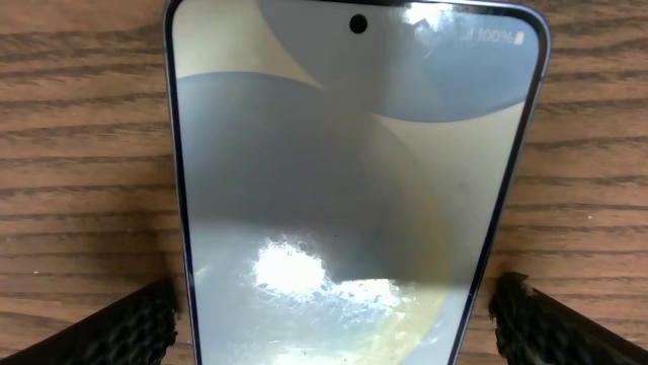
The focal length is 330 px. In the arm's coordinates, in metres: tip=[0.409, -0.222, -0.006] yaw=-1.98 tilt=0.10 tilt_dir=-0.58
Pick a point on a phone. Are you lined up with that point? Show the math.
Phone: pixel (353, 183)
Going straight down, the gripper lands at: (321, 299)
Gap right in the picture: about 0.006 m
Gap up in the picture: about 0.040 m
Picture right, in the arm's axes = (cos(yaw), sin(yaw)) = (cos(-1.98), sin(-1.98)) = (-0.398, -0.917)
Picture up, in the arm's axes = (-sin(yaw), cos(yaw)) = (0.917, -0.398)
Move = gap right * picture right + gap up * picture up = 0.006 * (-0.398, -0.917) + 0.040 * (0.917, -0.398) = (0.034, -0.021) m
Target = tip + move = (0.409, -0.222) + (0.034, -0.021) = (0.443, -0.243) m
Length of the move = sqrt(0.034^2 + (-0.021)^2) = 0.040 m
Lined up (within 0.02 m)? 0.040 >= 0.02, so no
